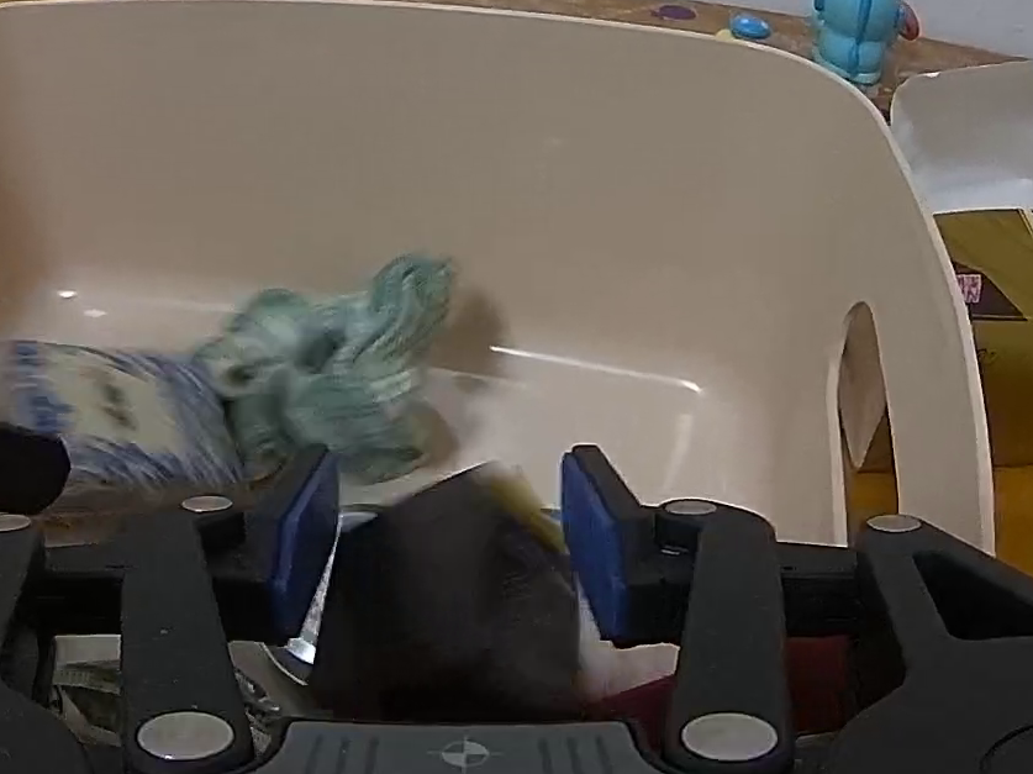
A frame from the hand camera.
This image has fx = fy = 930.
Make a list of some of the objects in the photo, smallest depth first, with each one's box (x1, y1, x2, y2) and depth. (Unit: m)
- blue and white packet: [4, 339, 248, 517]; 0.224 m
- green mesh cloth: [195, 254, 453, 481]; 0.253 m

